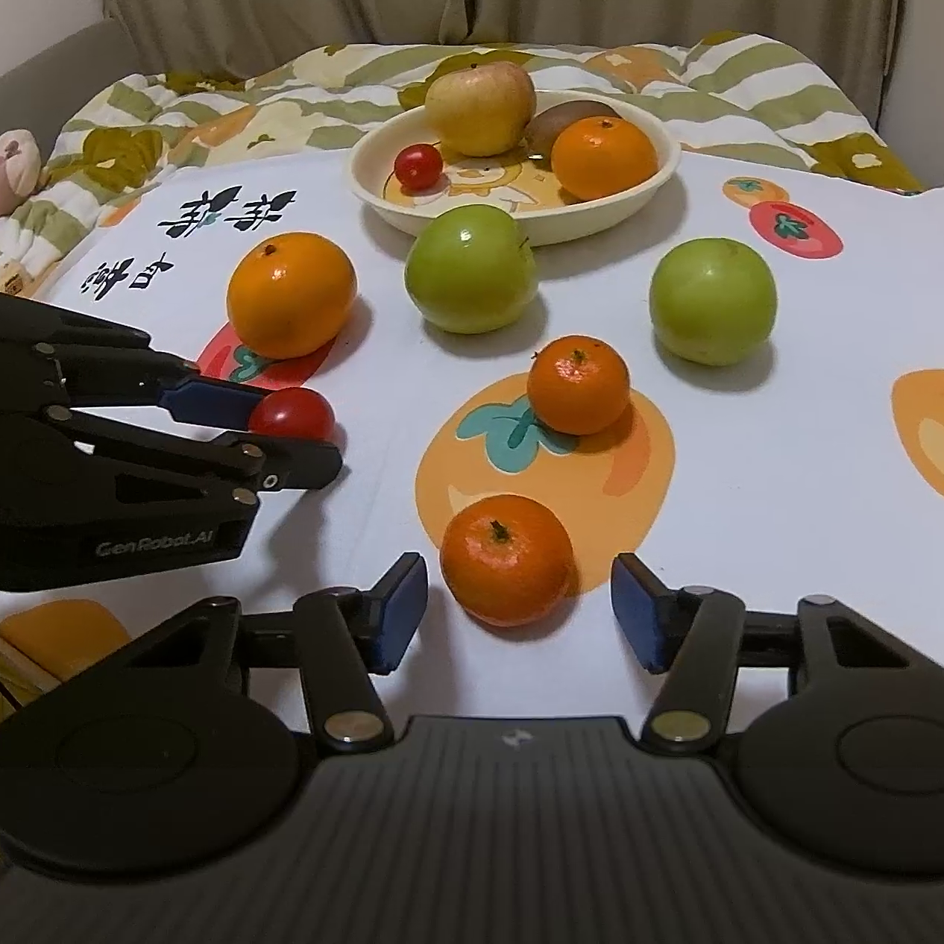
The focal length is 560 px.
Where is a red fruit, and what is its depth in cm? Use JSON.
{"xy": [421, 165], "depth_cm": 30.0}
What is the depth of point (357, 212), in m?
0.320
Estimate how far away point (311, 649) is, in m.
0.076
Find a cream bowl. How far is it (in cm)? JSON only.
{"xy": [508, 181], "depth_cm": 31.7}
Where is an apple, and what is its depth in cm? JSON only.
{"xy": [470, 265], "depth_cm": 20.8}
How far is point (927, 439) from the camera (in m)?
0.192
